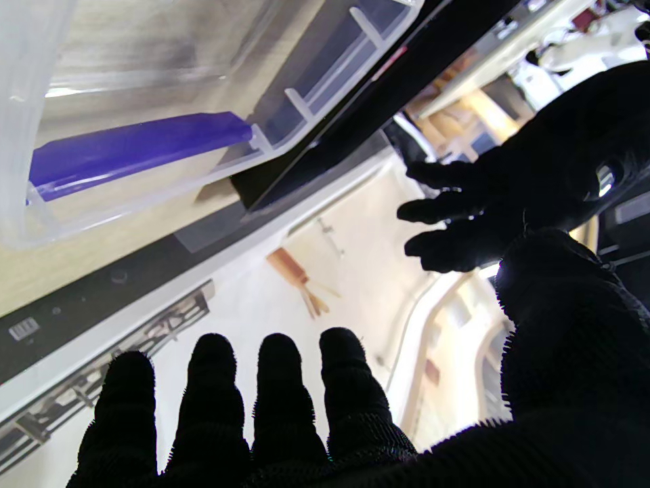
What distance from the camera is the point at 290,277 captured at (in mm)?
713

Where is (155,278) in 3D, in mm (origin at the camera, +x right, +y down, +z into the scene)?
(-252, 51, 532)

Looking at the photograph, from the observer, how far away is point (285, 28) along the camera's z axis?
0.273 m

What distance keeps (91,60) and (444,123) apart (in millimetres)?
1619

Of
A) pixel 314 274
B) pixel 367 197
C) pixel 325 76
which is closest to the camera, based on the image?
pixel 325 76

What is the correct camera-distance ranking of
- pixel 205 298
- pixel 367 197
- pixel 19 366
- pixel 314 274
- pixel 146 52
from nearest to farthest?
1. pixel 146 52
2. pixel 19 366
3. pixel 205 298
4. pixel 314 274
5. pixel 367 197

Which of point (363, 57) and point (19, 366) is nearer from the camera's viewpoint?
point (363, 57)

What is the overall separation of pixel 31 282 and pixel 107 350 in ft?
0.422

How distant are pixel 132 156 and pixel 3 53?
0.139 meters

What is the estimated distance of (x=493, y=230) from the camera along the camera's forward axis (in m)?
0.260

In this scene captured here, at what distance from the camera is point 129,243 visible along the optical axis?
0.459 m

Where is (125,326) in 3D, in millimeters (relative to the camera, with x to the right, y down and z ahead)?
(-263, 108, 470)

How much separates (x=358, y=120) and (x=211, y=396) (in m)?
0.502

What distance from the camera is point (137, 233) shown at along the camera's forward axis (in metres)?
0.444

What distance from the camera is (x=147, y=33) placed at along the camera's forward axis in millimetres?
182

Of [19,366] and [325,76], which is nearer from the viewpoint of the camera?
[325,76]

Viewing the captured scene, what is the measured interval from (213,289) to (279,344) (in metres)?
0.481

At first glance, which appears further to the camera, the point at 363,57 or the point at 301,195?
the point at 301,195

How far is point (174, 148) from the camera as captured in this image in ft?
0.720

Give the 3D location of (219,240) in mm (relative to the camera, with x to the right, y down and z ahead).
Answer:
(-186, -5, 636)

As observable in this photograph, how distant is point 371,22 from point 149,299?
456mm

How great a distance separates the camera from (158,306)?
1.690ft

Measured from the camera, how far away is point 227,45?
0.238 meters
